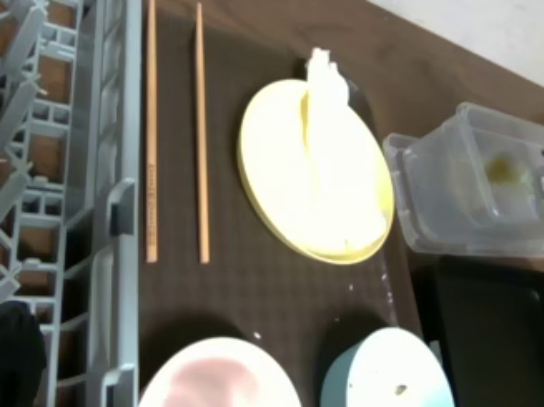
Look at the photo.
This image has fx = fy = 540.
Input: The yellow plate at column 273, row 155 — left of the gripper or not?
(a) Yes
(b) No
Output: (a)
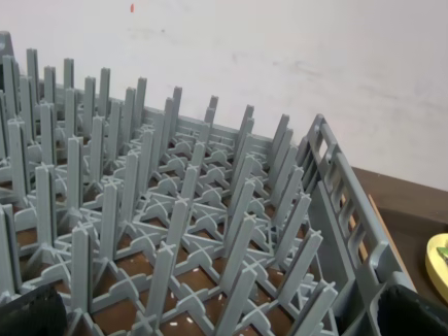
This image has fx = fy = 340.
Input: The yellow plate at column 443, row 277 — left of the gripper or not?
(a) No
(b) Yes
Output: (a)
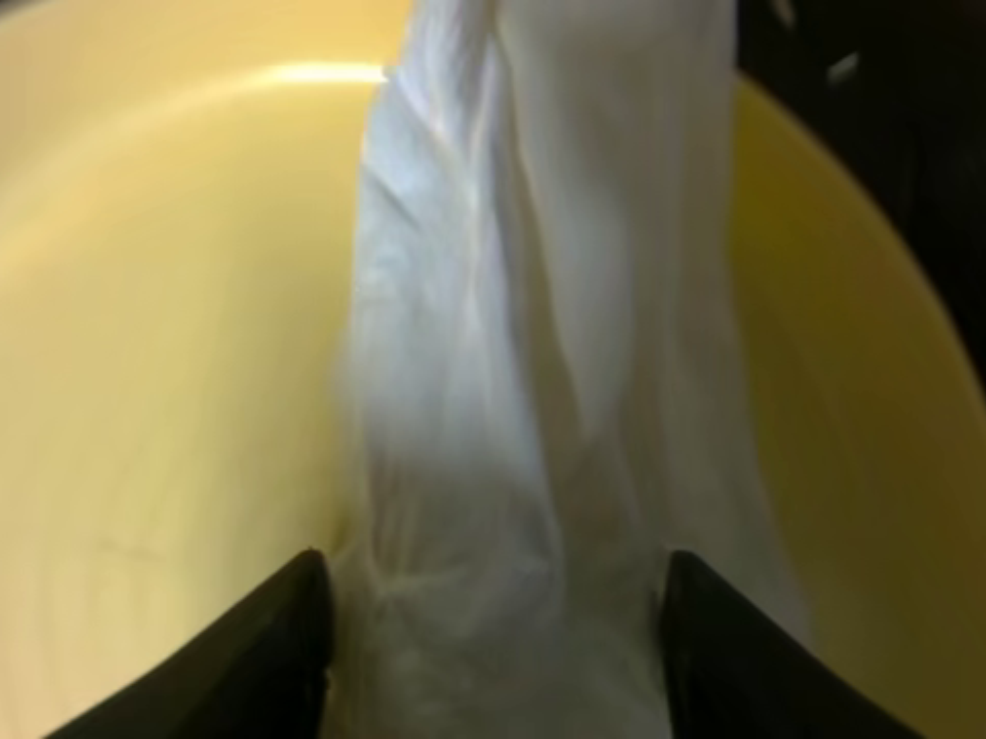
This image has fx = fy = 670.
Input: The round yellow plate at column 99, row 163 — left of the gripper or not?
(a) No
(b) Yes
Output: (b)
